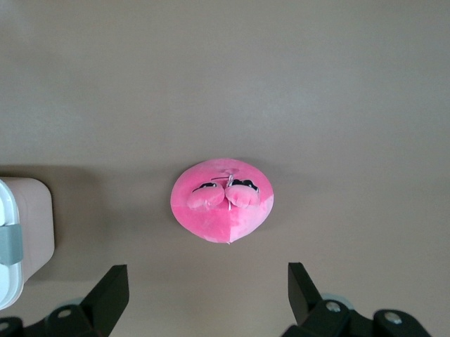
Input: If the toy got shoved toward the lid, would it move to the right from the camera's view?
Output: no
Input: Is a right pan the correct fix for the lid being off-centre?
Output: no
